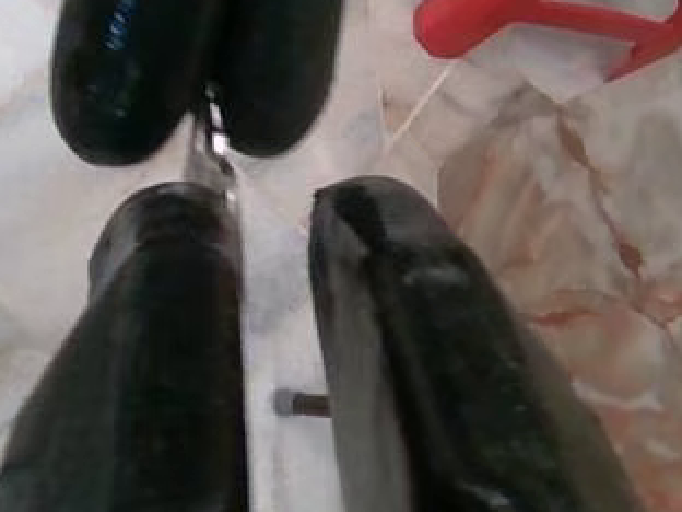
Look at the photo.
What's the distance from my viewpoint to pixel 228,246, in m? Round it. 0.09 metres.
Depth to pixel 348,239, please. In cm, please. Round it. 9 centimetres.
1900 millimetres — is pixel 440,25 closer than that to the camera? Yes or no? Yes.
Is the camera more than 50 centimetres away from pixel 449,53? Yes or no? Yes.
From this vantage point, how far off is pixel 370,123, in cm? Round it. 94 centimetres.
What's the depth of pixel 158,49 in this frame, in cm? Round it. 9 centimetres.
